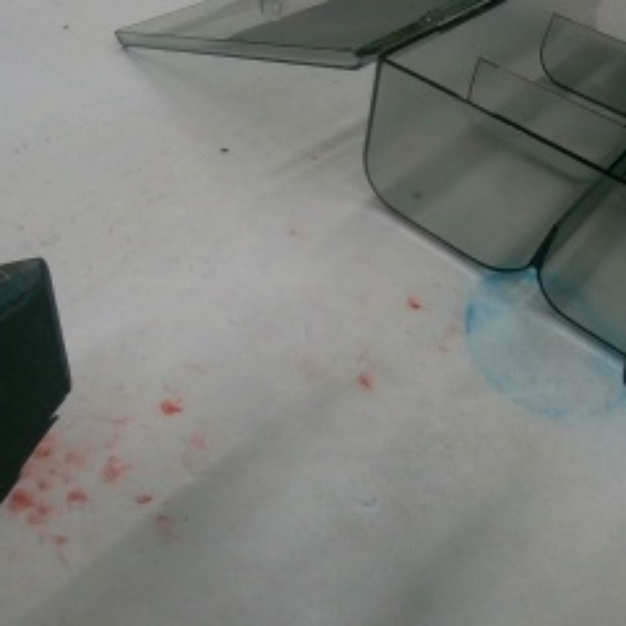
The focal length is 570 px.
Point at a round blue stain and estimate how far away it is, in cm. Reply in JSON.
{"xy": [551, 371], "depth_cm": 14.6}
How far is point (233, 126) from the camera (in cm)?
19.9
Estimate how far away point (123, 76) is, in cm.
21.2
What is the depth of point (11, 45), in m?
0.219
